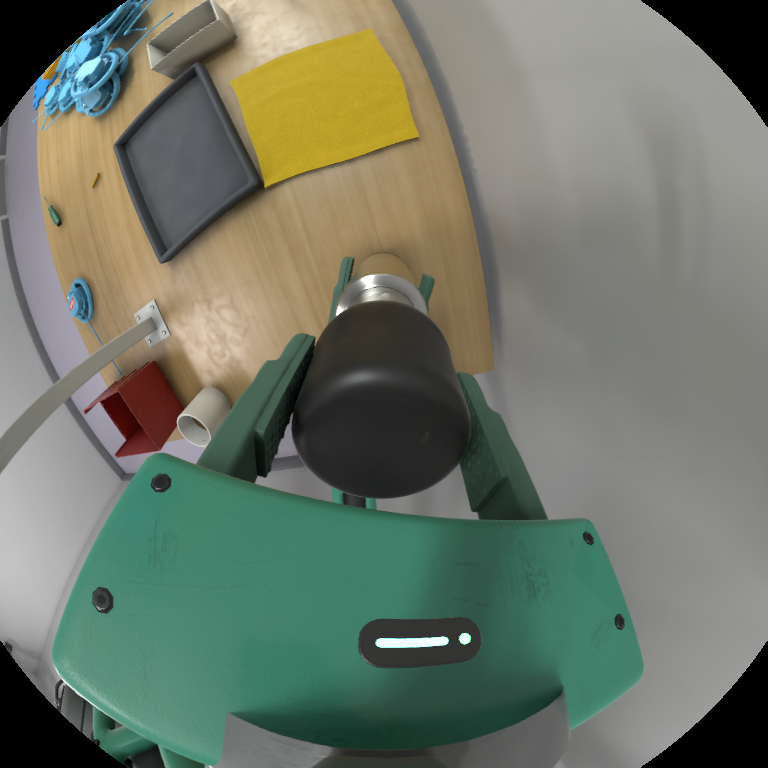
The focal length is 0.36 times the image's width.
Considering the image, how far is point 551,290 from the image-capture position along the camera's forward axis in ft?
0.752

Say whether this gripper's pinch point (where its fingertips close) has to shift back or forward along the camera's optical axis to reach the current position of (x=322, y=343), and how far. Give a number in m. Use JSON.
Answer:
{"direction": "back", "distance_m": 0.026}

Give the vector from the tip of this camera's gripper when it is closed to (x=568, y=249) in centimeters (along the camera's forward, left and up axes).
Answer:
(3.0, -15.3, 10.2)

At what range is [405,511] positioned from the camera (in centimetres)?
114.1

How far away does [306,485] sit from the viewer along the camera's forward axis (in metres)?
1.423

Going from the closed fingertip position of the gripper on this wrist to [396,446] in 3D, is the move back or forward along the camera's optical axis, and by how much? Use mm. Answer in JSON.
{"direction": "back", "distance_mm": 51}

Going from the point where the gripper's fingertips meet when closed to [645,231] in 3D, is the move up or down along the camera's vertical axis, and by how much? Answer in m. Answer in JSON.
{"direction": "up", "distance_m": 0.076}

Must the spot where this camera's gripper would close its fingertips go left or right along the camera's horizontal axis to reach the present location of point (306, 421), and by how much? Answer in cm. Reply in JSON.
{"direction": "left", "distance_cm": 2.6}

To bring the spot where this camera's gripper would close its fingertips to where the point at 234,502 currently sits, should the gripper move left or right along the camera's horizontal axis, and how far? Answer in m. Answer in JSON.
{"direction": "left", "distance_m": 0.025}

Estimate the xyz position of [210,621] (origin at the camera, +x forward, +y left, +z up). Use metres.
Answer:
(0.022, 0.023, -0.032)

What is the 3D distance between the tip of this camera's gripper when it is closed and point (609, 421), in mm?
192

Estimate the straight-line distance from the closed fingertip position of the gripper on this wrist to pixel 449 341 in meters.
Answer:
0.315

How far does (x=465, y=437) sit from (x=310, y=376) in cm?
6.0

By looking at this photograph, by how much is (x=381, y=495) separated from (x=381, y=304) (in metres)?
0.086

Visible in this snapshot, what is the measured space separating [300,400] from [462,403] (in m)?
0.055

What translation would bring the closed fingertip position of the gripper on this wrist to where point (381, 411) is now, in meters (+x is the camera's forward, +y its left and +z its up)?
(-0.059, 0.001, -0.018)

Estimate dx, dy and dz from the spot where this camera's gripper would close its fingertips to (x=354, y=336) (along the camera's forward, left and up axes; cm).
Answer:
(-4.4, 1.1, 0.9)

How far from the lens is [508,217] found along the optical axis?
0.864 feet

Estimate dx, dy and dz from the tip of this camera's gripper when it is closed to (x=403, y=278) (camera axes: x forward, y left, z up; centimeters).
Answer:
(5.7, -1.5, 7.2)

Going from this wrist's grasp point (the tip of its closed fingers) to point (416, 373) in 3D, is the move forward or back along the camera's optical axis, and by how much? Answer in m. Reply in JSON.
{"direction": "back", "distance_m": 0.062}
